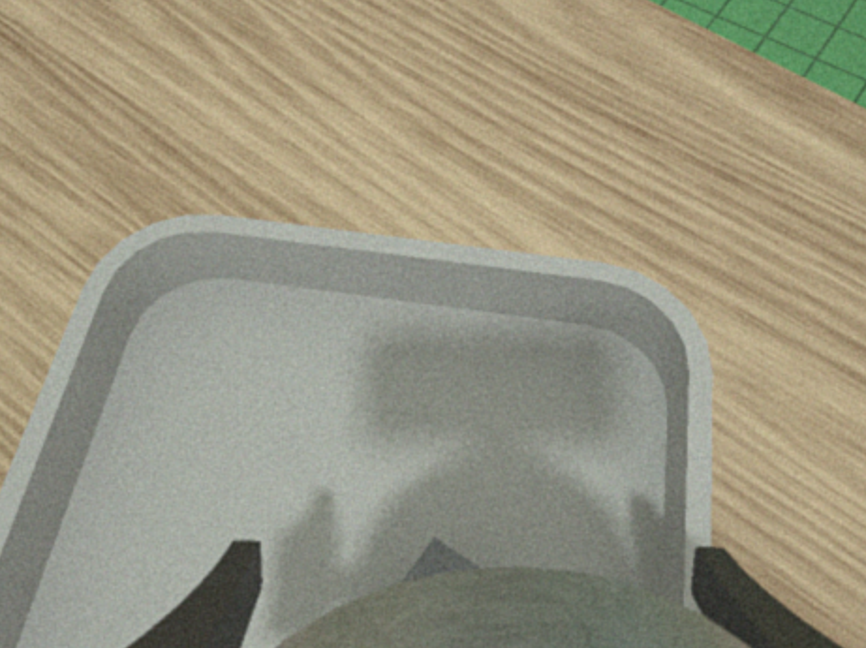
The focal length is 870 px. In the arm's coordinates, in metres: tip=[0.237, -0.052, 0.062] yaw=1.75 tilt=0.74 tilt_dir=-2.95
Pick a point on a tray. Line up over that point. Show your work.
Tray: pixel (309, 457)
Where the gripper would land, going straight down: (468, 622)
Error right in the picture ≈ -0.046 m
Error up in the picture ≈ 0.052 m
Picture right, in the arm's axes = (cos(yaw), sin(yaw)) = (cos(1.75), sin(1.75)) = (-0.178, 0.984)
Picture up, in the arm's axes = (-sin(yaw), cos(yaw)) = (-0.984, -0.178)
Move = error right · picture right + error up · picture up = -0.046 · (-0.178, 0.984) + 0.052 · (-0.984, -0.178) = (-0.043, -0.055) m
New position = tip + move = (0.237, -0.052) + (-0.043, -0.055) = (0.194, -0.107) m
Length of the move = √((-0.043)² + (-0.055)²) = 0.070 m
Already lined up (within 0.02 m)? 0.070 ≥ 0.02, so no
